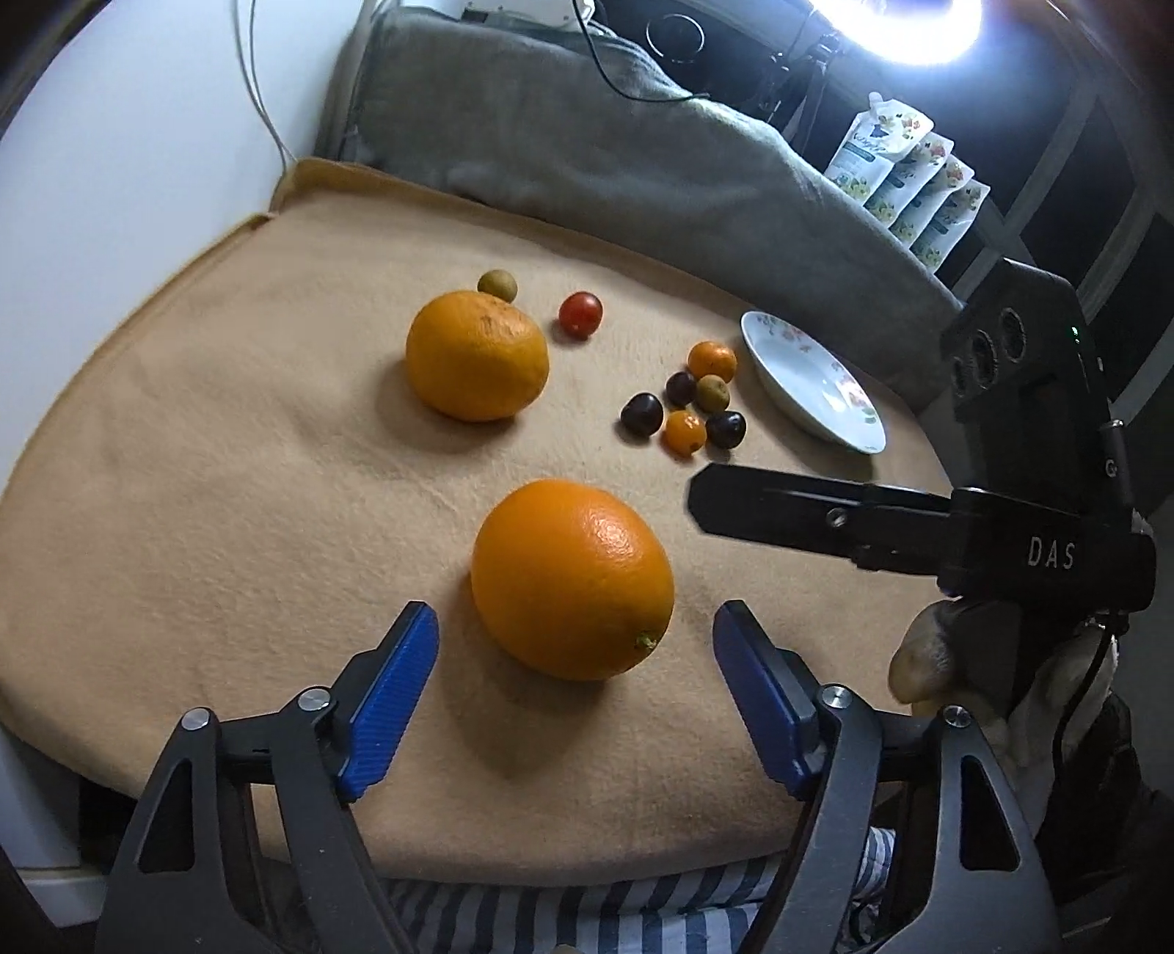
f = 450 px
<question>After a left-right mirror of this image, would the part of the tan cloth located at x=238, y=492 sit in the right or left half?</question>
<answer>right</answer>
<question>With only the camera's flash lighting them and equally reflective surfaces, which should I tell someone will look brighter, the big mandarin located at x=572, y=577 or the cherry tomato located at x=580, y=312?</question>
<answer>the big mandarin</answer>
